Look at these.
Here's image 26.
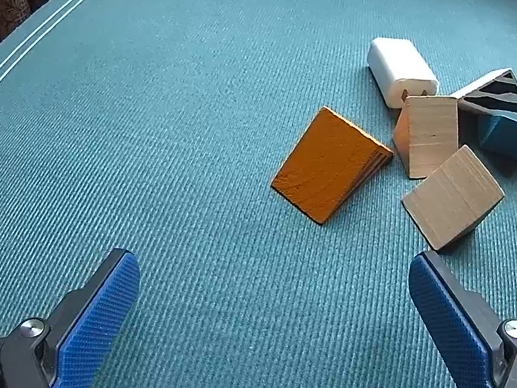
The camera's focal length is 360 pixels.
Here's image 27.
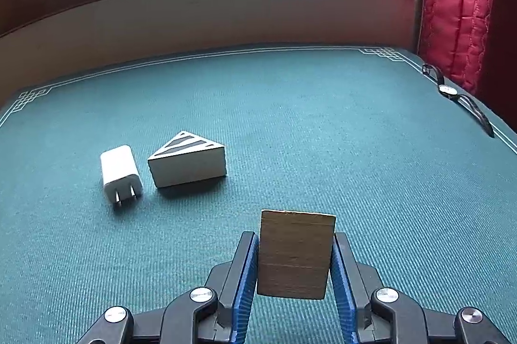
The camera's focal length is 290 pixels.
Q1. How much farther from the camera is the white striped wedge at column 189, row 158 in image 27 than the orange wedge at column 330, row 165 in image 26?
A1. 2.3 inches

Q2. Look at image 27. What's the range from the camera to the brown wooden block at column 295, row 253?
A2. Around 4.4 inches

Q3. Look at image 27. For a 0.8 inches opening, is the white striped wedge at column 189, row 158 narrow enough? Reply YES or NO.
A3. NO

